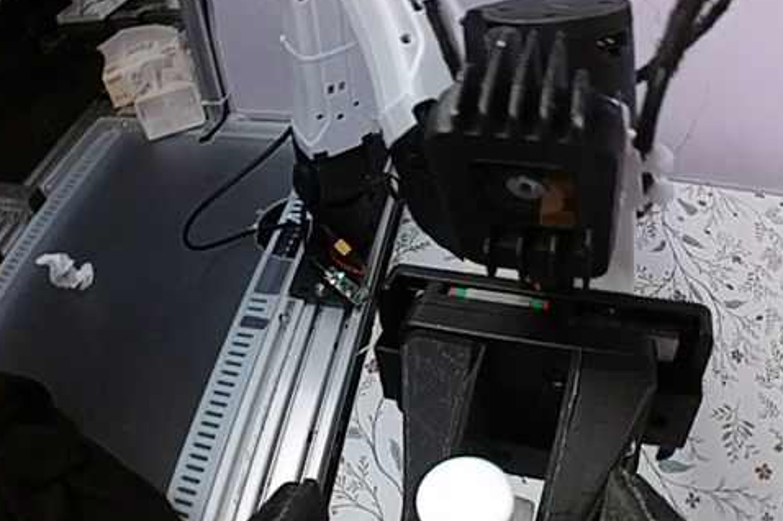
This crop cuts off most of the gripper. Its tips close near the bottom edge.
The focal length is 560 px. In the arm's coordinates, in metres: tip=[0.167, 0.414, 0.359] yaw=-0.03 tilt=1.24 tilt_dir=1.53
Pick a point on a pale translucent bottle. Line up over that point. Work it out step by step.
Pale translucent bottle: at (470, 511)
Where the gripper would land: (460, 507)
Gap right in the picture ≈ 0.001 m
Gap up in the picture ≈ -0.005 m
Picture right, in the arm's axes = (cos(yaw), sin(yaw)) = (cos(-0.03), sin(-0.03)) = (1.000, -0.030)
Picture up, in the arm's axes = (-sin(yaw), cos(yaw)) = (0.030, 1.000)
Move = gap right × picture right + gap up × picture up = 0.001 × (1.000, -0.030) + (-0.005) × (0.030, 1.000) = (0.001, -0.005) m
New position = tip + move = (0.167, 0.414) + (0.001, -0.005) = (0.168, 0.409) m
Length of the move = √(0.001² + (-0.005)²) = 0.005 m
Already lined up (within 0.02 m)? 0.005 < 0.02, so yes
